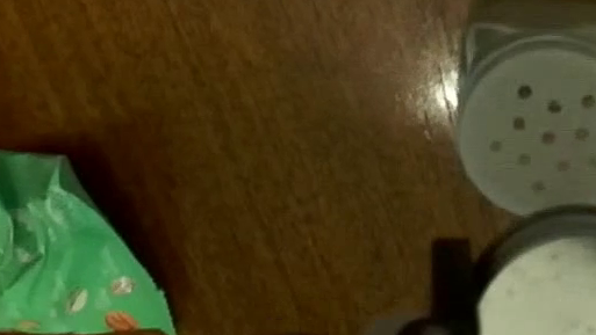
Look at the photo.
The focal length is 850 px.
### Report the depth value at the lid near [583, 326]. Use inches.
That's 6.1 inches.

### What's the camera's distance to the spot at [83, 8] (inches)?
About 12.1 inches.

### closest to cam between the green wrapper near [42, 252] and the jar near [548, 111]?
I'd say the jar.

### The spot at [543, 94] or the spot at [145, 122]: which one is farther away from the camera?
The spot at [145, 122] is further.

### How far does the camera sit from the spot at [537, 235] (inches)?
6.1 inches from the camera.

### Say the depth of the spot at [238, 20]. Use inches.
About 11.7 inches from the camera.

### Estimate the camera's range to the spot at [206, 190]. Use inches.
The depth is 12.7 inches.

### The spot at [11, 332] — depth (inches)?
It's about 14.4 inches away.

